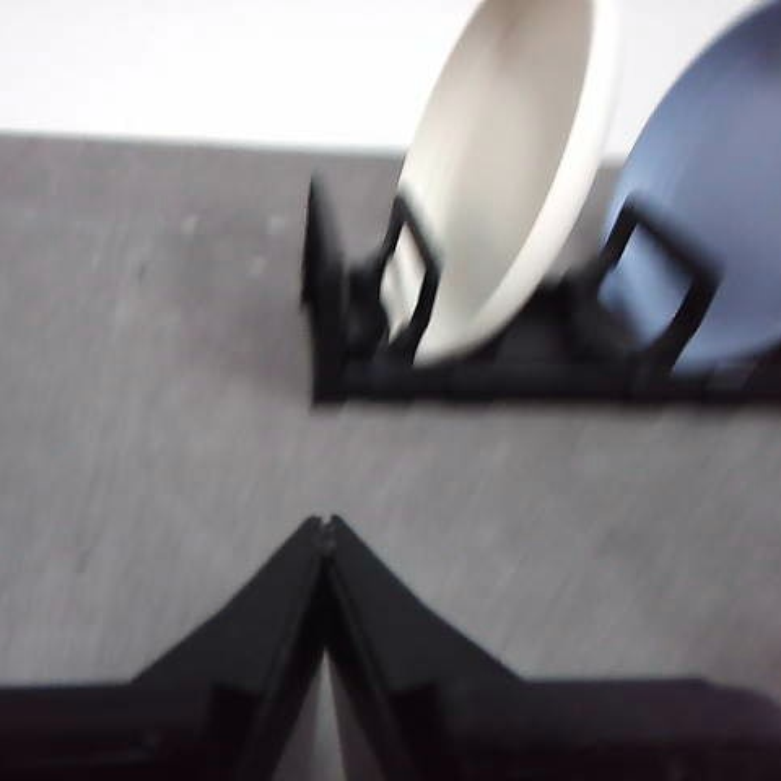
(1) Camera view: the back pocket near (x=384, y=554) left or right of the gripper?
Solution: Not found
(2) Is the blue plate near (x=742, y=228) positioned to the left or right of the gripper in this frame?
Solution: right
